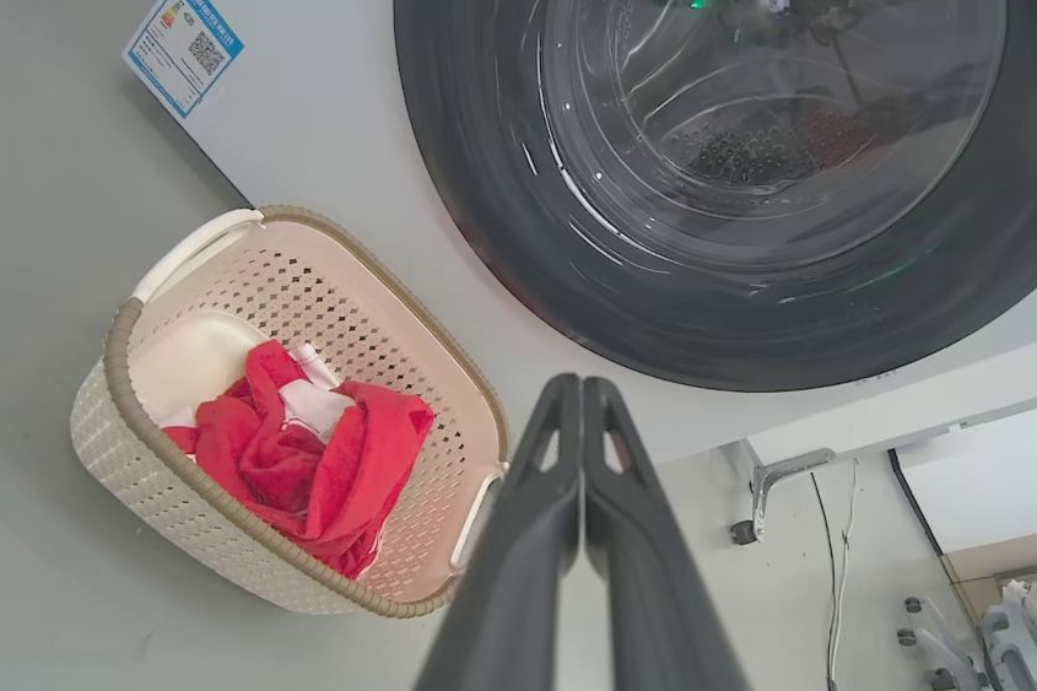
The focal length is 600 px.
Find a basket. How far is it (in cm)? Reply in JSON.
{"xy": [273, 270], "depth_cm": 46.2}
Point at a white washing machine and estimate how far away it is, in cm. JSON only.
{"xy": [855, 150], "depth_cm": 42.4}
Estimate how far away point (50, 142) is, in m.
0.433
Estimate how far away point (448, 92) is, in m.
0.401
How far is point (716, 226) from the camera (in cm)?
47.0
